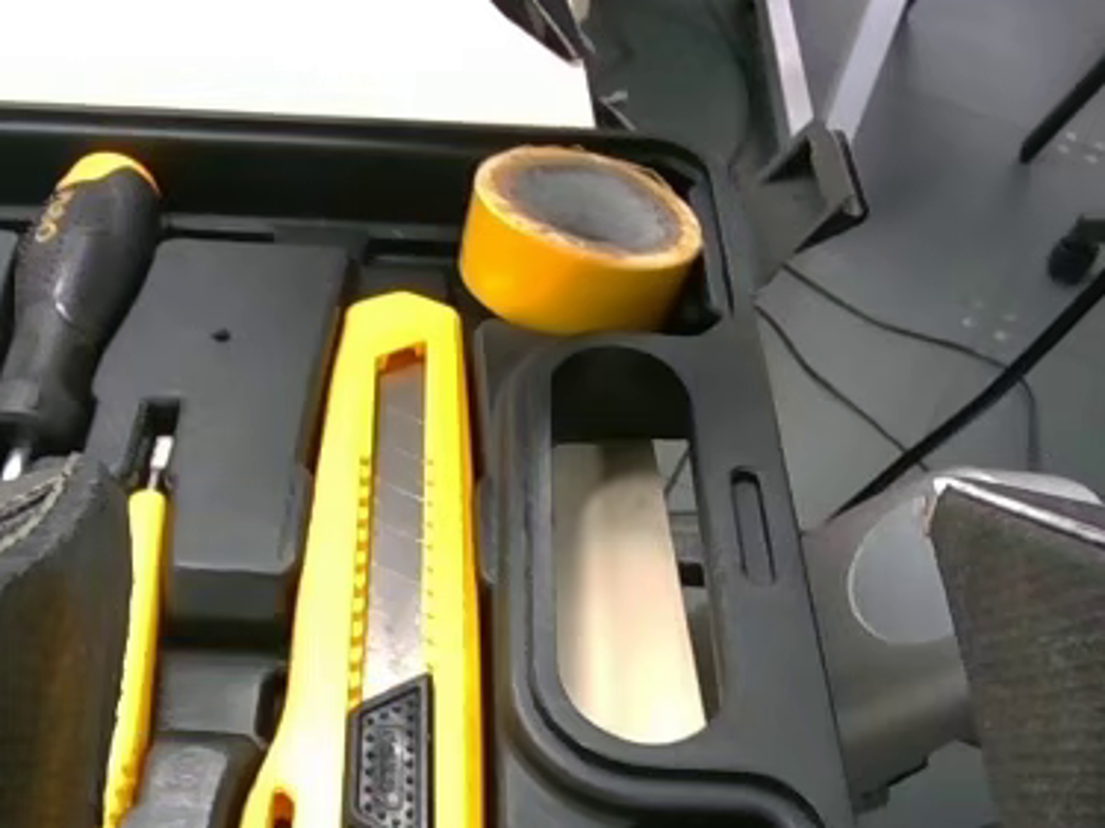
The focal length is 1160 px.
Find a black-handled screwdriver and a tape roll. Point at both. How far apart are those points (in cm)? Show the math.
Black-handled screwdriver: pixel (86, 251), depth: about 21.6 cm
Tape roll: pixel (584, 243), depth: about 21.6 cm
Offset across the image: about 9.3 cm
Depth offset = 21.6 - 21.6 = 0.0 cm
Straight-line distance = sqrt(offset across the image^2 + depth offset^2) = sqrt(9.3^2 + 0.0^2) = 9.3 cm
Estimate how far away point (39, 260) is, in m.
0.214
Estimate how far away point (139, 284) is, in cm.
22.7
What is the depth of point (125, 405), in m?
0.203
